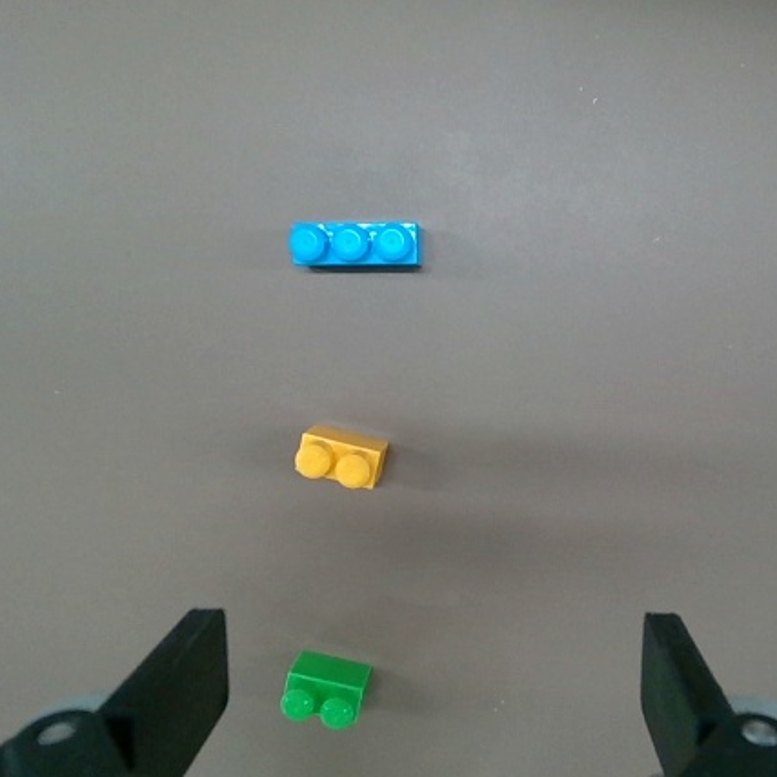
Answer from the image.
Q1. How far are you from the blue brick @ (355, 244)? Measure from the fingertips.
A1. 39.5 centimetres

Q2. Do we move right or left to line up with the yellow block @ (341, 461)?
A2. Left

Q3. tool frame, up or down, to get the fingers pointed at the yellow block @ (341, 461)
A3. Down

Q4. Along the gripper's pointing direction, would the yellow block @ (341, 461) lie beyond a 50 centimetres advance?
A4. Nope

